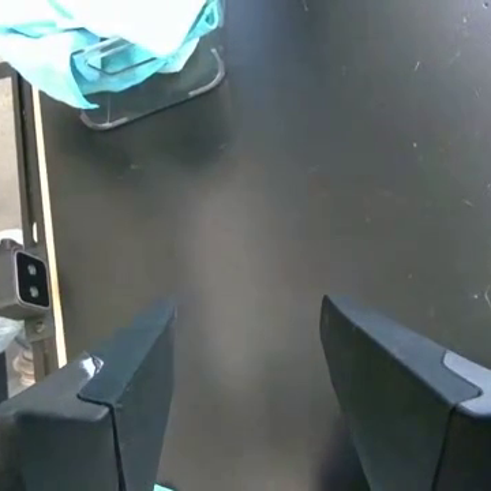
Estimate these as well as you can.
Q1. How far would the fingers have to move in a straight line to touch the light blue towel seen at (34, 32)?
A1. 296 mm

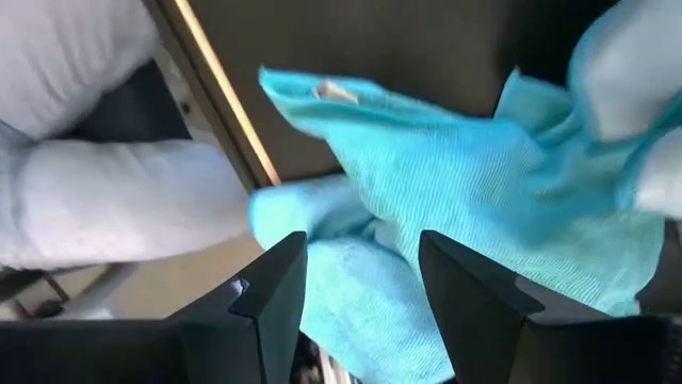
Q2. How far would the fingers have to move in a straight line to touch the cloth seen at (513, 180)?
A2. 108 mm

